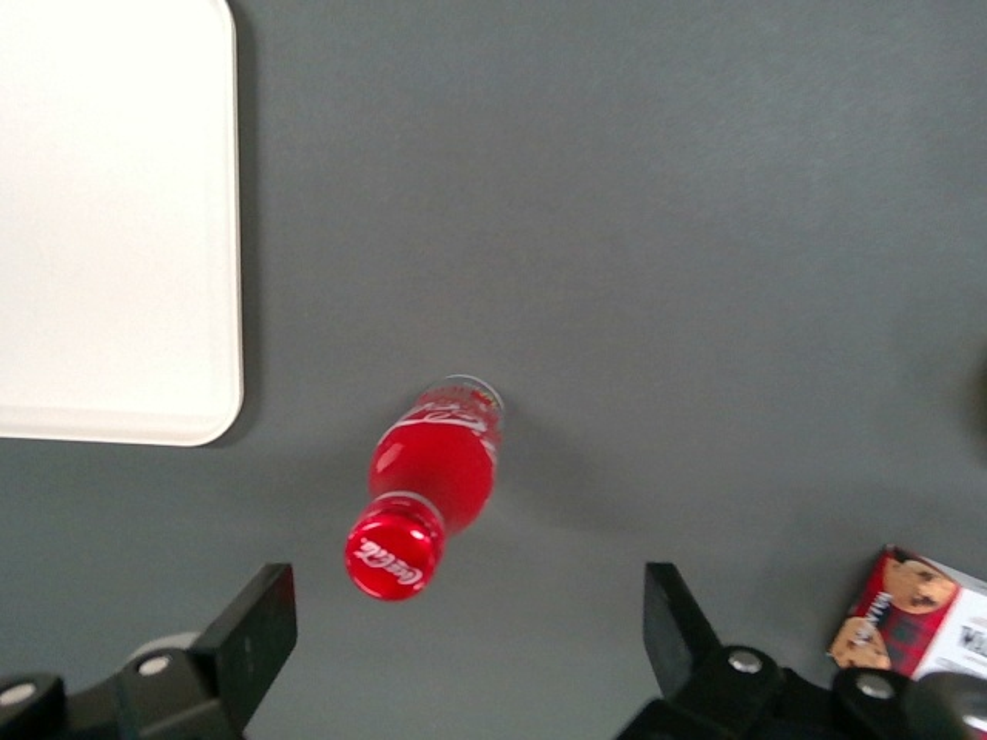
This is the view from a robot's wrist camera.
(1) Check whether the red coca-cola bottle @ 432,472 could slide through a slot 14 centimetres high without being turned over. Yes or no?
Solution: no
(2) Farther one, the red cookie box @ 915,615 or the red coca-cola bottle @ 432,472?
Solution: the red cookie box
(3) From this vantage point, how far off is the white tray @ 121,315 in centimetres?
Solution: ~35.2 centimetres
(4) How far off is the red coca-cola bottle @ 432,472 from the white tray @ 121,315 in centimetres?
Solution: ~24.4 centimetres
